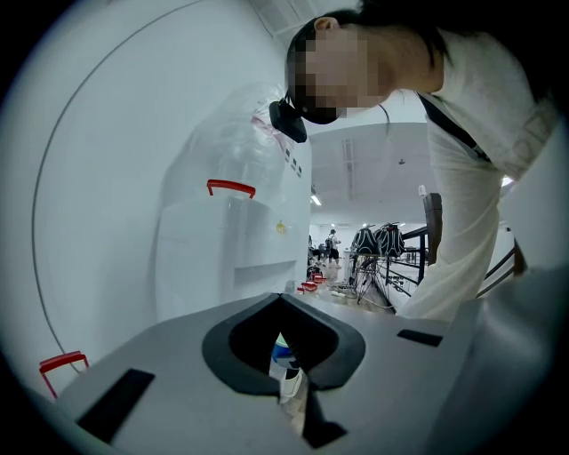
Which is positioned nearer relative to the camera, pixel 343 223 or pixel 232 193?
pixel 232 193

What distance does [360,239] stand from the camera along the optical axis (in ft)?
7.72

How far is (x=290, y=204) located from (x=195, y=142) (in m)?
0.79

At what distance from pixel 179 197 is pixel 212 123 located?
0.22 metres

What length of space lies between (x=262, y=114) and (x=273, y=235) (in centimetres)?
34.2

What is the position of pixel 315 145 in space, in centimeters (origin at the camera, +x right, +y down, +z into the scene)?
(45.6, -120.5, 175.7)

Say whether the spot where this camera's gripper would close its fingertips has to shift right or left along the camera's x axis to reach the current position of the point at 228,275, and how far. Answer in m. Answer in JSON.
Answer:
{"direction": "left", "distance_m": 0.083}

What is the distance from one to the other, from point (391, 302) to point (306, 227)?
267.7 cm

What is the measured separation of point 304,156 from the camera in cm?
128.8

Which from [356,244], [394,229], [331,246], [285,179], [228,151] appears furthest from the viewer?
[331,246]

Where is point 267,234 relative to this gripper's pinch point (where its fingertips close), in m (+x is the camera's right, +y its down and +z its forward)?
(-0.039, -0.041, 0.135)

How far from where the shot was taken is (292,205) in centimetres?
104.6

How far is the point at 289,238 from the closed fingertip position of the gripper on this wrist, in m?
0.23

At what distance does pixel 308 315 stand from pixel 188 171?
15.05 inches

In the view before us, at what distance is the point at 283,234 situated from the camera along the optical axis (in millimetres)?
303

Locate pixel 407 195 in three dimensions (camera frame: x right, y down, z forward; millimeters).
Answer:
(4895, -1283, 4120)

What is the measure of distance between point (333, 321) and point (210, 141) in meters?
0.40

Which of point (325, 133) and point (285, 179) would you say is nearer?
point (285, 179)

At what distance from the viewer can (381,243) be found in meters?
1.97

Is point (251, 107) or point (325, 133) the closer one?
point (251, 107)

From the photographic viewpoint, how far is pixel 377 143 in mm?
2613

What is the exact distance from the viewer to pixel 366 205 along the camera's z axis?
5.11 m

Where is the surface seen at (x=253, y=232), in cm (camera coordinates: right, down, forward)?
(-4.8, 0.8, 21.0)

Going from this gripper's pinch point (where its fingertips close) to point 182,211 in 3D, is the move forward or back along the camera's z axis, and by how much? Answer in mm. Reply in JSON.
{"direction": "forward", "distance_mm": 95}

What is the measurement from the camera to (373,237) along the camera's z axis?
2248mm

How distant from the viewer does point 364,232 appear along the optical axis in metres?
2.35

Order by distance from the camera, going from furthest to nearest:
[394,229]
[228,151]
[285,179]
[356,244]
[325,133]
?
[356,244] → [394,229] → [325,133] → [285,179] → [228,151]
